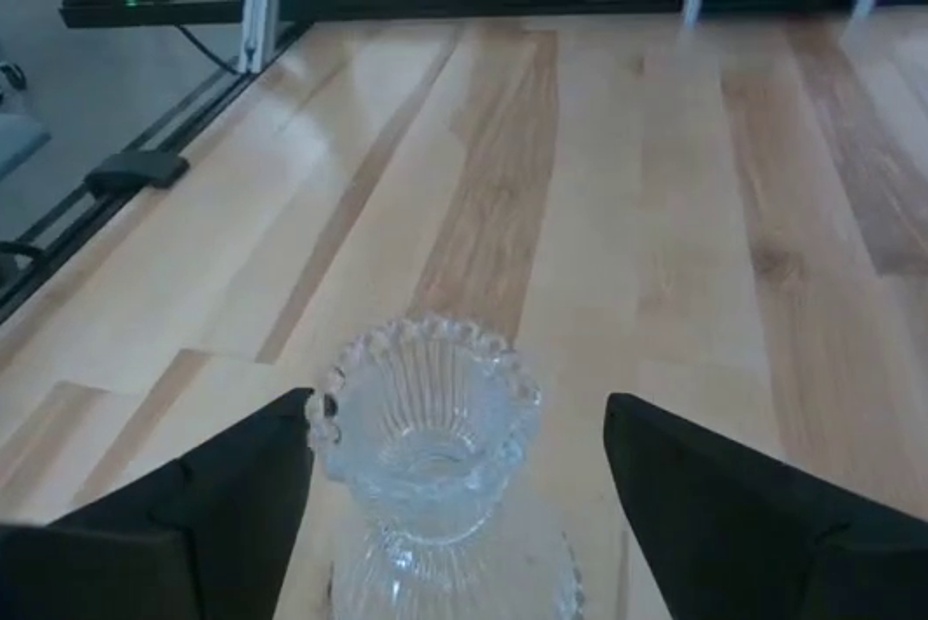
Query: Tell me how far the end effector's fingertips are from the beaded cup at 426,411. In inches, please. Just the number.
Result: 0.3
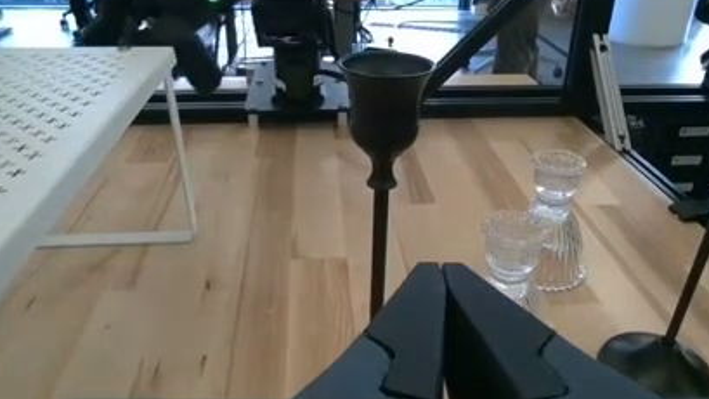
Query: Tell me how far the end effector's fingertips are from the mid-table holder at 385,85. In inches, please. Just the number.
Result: 3.4
